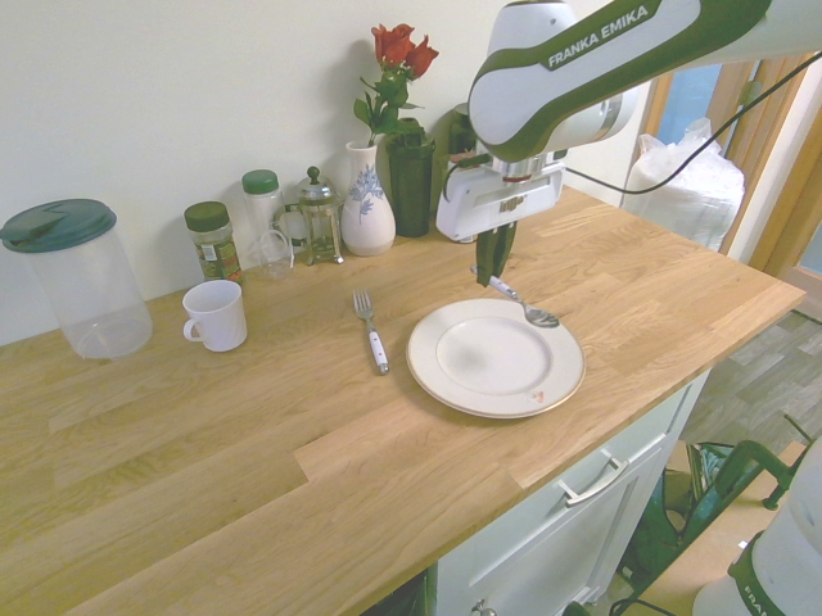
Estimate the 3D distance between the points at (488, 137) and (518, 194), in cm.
19.5
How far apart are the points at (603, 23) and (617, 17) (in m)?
0.01
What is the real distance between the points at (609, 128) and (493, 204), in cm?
16.7
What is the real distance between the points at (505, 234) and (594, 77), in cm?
31.0
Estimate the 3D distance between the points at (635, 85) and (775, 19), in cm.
8.9
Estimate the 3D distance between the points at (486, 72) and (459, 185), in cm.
15.0
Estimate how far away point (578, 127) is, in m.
0.47
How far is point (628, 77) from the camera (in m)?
0.37
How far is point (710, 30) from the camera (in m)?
0.33
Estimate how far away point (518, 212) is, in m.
0.67
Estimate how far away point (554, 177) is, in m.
0.68
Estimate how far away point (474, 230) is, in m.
0.64
